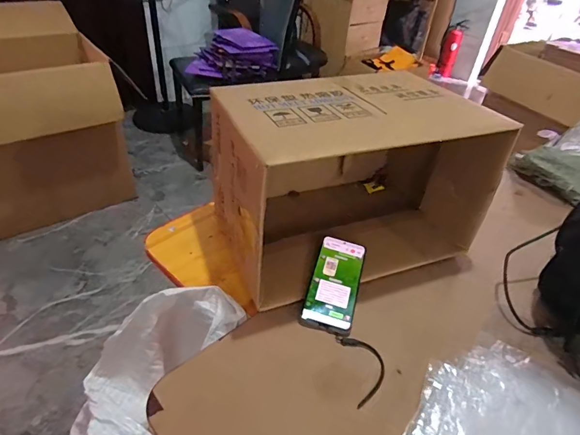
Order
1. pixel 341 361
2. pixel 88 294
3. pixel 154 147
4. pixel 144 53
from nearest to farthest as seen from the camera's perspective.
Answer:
pixel 341 361, pixel 88 294, pixel 154 147, pixel 144 53

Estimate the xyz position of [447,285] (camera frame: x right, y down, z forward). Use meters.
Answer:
(0.264, 0.114, 0.644)

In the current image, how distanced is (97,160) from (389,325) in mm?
1544

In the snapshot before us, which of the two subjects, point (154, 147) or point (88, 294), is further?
point (154, 147)

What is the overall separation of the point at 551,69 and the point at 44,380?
2.762 meters

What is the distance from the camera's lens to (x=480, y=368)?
0.502 m

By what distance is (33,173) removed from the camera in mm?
1575

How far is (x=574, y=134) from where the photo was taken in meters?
1.179

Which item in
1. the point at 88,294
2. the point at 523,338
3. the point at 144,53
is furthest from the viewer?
the point at 144,53

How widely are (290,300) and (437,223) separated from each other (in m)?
0.315

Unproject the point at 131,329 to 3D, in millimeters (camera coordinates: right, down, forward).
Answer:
(-250, 177, 607)

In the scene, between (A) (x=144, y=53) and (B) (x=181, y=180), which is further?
(A) (x=144, y=53)

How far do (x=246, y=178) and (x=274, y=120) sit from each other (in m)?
0.101

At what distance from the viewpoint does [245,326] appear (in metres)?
0.554

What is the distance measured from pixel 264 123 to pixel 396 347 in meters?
0.366

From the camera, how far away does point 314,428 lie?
0.468m

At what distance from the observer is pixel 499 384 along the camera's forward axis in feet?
1.594

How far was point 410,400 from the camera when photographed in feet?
1.603

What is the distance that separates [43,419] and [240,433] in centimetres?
95.6

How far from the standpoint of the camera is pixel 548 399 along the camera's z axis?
19.20 inches

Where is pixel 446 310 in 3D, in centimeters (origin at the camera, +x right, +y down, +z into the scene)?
(24.4, 14.5, 59.8)

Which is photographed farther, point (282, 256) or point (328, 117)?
point (282, 256)

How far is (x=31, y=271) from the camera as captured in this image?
4.983 feet
